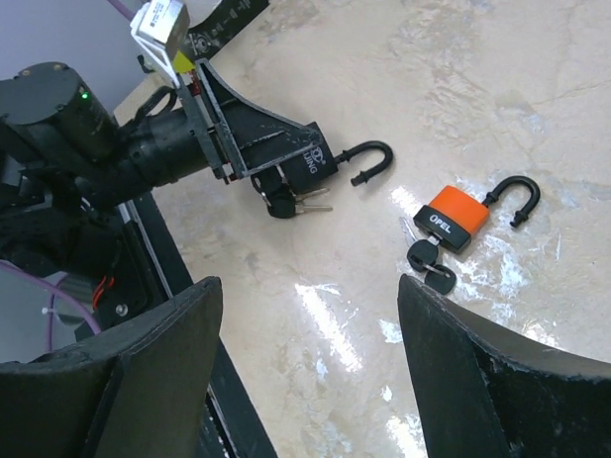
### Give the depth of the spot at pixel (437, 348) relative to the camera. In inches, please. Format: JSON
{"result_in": 4}

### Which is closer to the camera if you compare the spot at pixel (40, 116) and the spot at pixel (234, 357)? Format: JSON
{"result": "spot at pixel (40, 116)"}

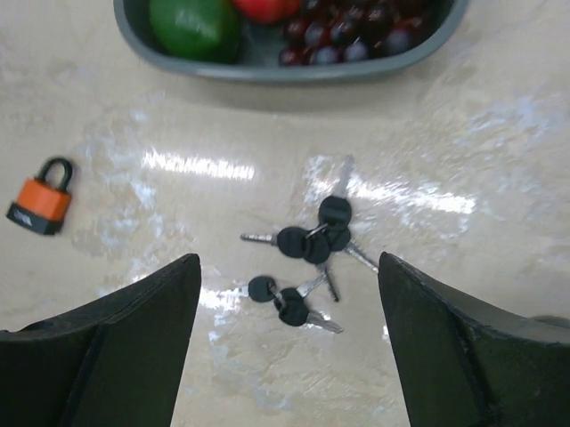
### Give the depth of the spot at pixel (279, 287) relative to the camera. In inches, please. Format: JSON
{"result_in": 12}

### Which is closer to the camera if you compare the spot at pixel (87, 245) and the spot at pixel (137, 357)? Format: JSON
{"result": "spot at pixel (137, 357)"}

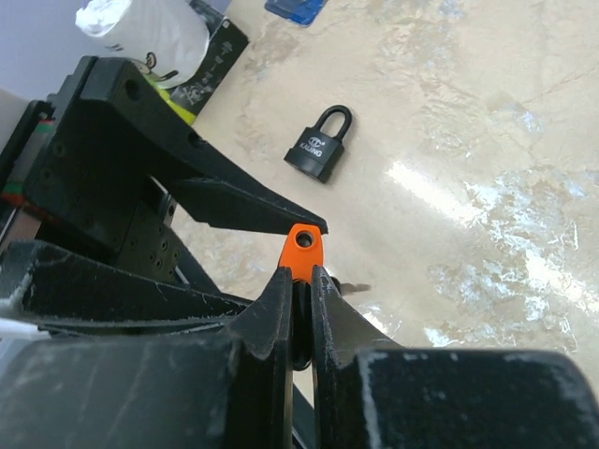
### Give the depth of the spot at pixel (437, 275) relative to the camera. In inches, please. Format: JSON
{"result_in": 13}

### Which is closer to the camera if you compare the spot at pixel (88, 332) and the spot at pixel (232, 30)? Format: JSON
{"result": "spot at pixel (88, 332)"}

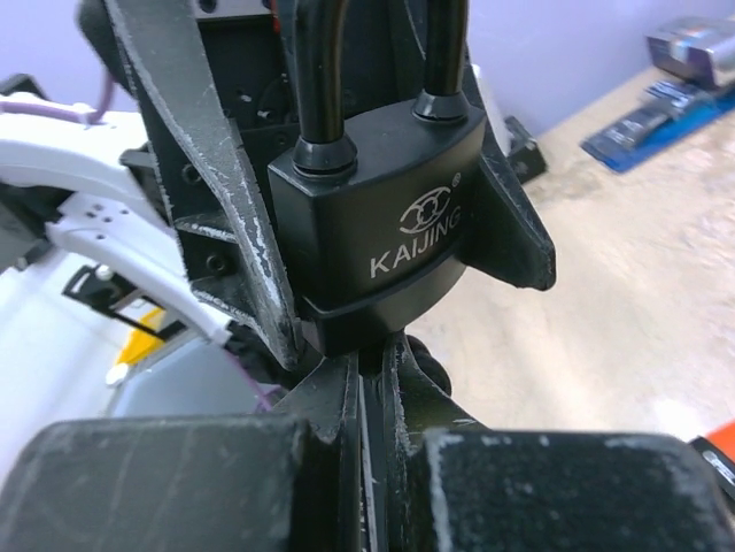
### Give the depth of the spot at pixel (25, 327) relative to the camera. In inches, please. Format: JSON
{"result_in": 97}

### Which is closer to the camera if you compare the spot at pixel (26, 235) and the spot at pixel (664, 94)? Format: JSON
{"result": "spot at pixel (26, 235)"}

